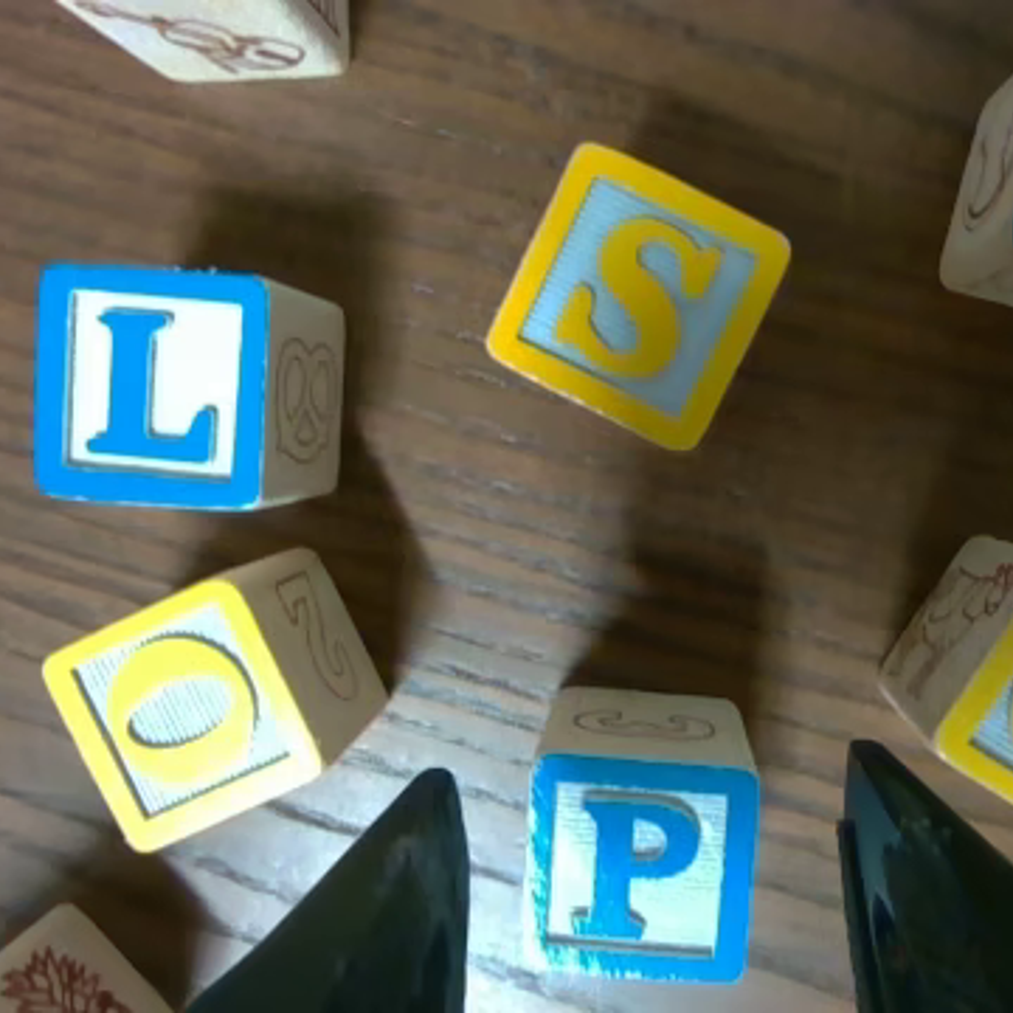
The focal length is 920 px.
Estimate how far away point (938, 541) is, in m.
0.144
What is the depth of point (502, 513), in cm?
14.6
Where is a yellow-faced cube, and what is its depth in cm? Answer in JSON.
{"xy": [651, 271], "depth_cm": 11.3}
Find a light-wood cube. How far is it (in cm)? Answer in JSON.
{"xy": [220, 690], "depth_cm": 11.9}
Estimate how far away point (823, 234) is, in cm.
14.1
